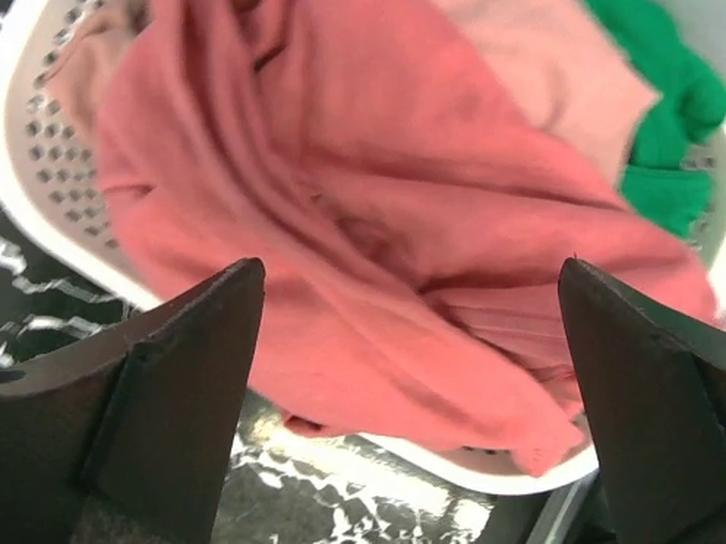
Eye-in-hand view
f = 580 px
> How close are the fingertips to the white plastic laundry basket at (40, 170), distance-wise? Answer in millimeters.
211
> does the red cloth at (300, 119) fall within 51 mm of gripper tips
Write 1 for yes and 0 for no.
0
